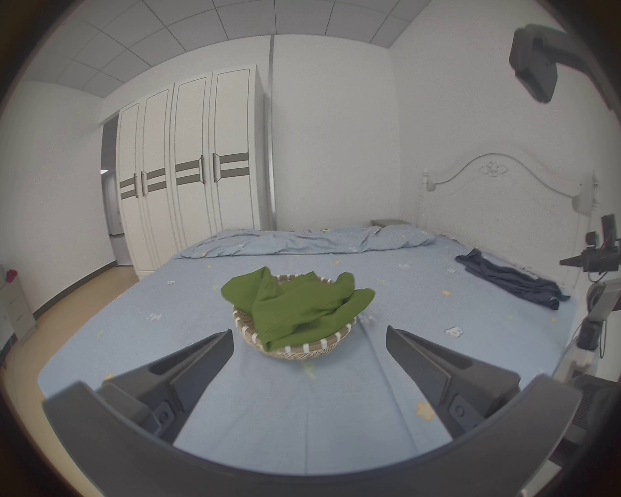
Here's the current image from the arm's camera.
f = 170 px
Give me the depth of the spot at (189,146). The distance between the lens and the spot at (189,146) is 1090 mm.
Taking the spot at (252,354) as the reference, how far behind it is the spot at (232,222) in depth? How much farther the spot at (232,222) is than the spot at (252,354) from the camera: 1037 mm.
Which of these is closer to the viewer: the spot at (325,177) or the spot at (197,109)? Looking at the spot at (325,177) and the spot at (197,109), what sits nearer the lens is the spot at (197,109).
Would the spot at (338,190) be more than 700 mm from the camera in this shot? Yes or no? yes
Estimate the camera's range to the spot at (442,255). The distance between the lens and the spot at (442,255) is 795 mm.
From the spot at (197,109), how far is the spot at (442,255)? The straight-line distance between the spot at (197,109) and the spot at (442,255) is 2106 mm.
